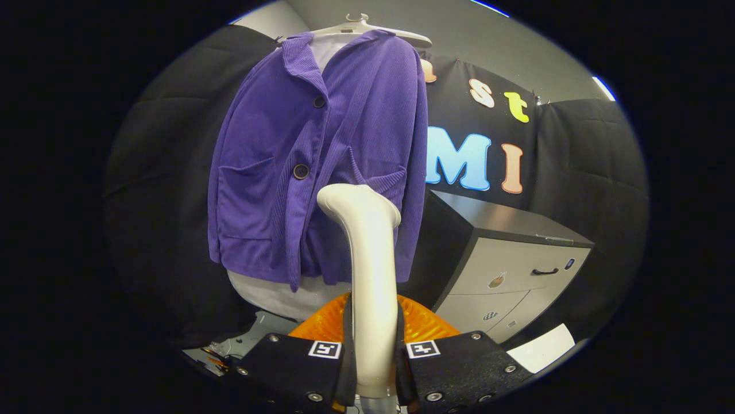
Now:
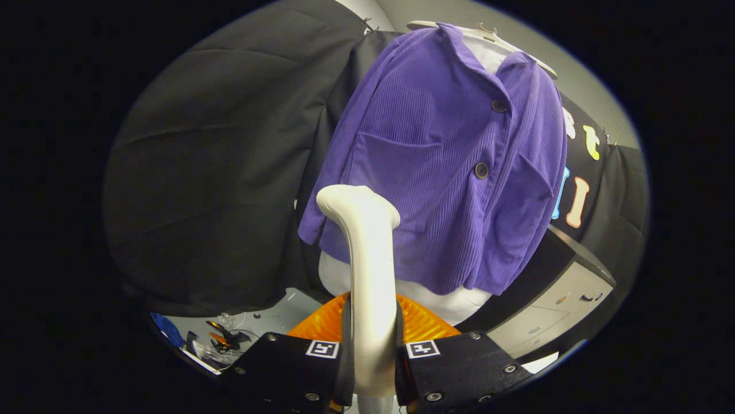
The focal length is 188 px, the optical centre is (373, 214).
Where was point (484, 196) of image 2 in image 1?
[305, 195]
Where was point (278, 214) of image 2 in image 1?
hidden
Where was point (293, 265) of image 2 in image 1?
hidden
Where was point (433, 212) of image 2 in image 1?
[274, 218]
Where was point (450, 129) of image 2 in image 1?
[279, 140]
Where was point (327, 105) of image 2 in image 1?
hidden
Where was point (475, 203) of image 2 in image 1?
[292, 203]
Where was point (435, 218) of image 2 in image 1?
[276, 222]
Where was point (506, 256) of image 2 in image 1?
hidden
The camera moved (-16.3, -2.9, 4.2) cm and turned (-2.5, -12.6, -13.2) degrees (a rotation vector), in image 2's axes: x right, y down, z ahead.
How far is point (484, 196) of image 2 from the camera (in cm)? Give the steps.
Match in image 1: (305, 195)
Lens distortion: too large to triangulate
Estimated depth ≈ 20.6 cm
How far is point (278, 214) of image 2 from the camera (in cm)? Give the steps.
Match in image 1: hidden, so can't triangulate
Estimated depth ≈ 78.4 cm
